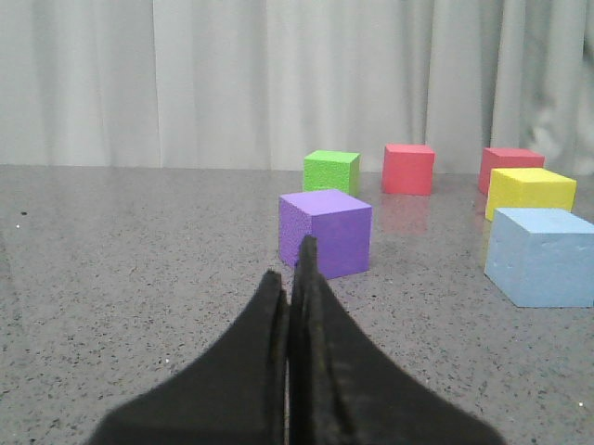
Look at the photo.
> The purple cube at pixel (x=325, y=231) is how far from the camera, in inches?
14.5
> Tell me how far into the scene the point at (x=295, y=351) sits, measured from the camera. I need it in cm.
9.7
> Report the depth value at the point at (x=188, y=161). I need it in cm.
76.3
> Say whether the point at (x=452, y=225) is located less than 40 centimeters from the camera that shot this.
no
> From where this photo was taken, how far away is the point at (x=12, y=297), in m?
0.346
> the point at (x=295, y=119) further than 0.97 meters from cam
no
